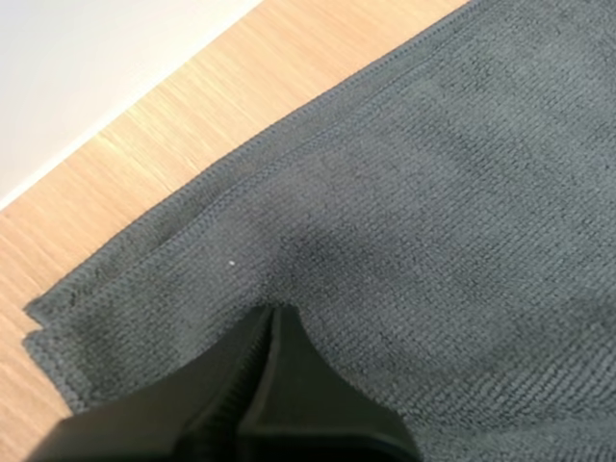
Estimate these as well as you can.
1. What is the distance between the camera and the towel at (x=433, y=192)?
about 13.9 cm
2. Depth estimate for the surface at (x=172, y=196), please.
about 13.3 cm
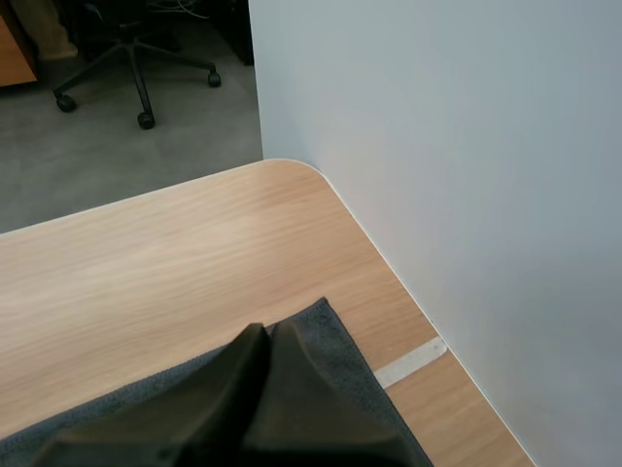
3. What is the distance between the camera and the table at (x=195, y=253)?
about 28.4 cm
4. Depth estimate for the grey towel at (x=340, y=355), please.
about 23.9 cm
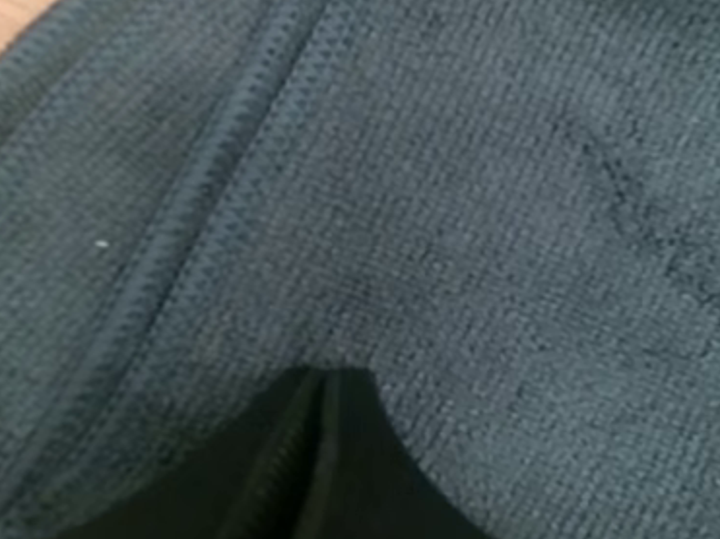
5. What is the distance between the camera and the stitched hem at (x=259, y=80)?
about 11.8 cm
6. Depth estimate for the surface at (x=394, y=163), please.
about 12.2 cm
